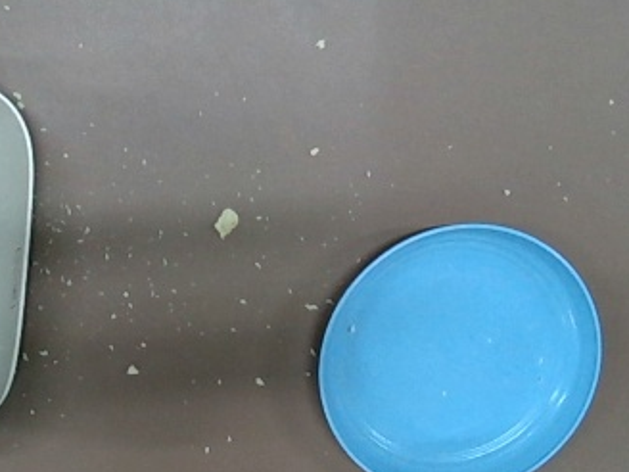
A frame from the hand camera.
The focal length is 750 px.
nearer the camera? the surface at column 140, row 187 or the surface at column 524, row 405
surface at column 140, row 187
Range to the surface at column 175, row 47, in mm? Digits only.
475
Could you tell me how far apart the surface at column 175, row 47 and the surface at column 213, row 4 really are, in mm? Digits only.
36
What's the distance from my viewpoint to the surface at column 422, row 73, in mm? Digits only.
507
